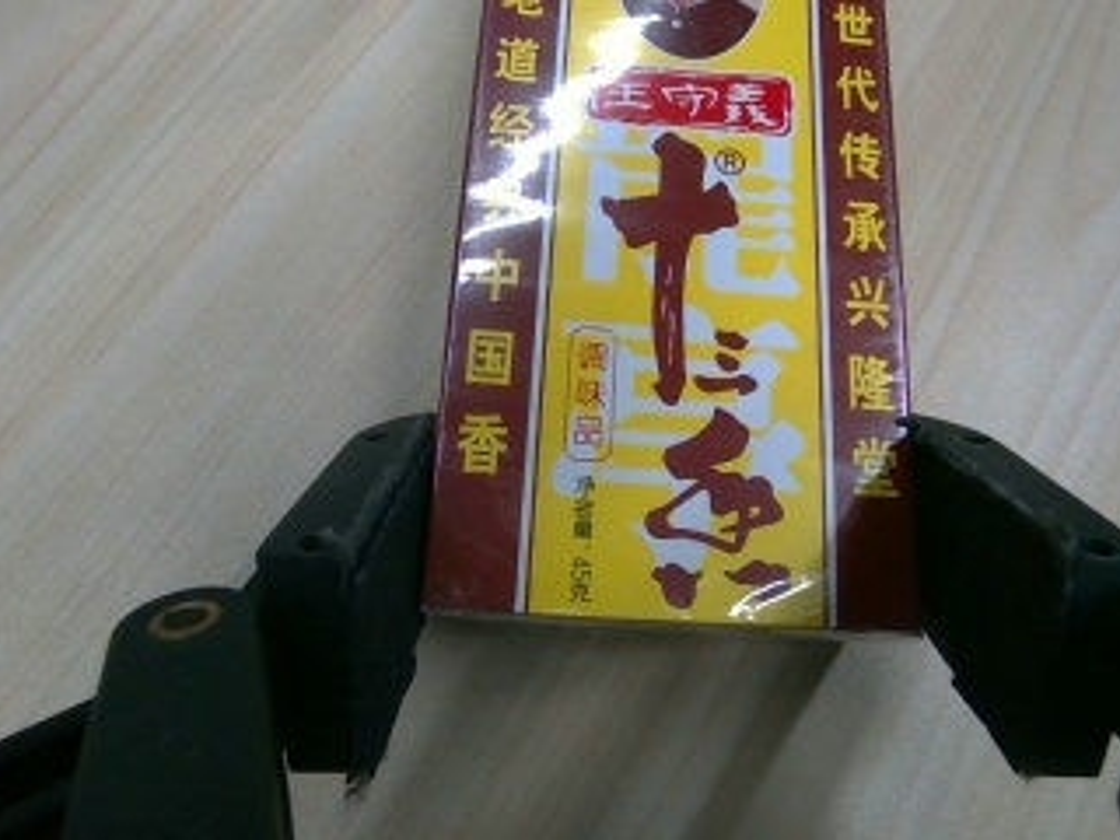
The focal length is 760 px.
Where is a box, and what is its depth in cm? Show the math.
Pixel: (673, 470)
Opposite edges: (449, 315), (901, 315)
Apparent size = 901 - 449 = 452 px
Real size ≈ 5.4 cm
Depth = focal length × real size / apparent size = 760 × 5.4 / 452 = 9.1 cm
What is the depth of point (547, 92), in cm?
9.7
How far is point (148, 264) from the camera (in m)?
0.12
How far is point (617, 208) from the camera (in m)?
0.09
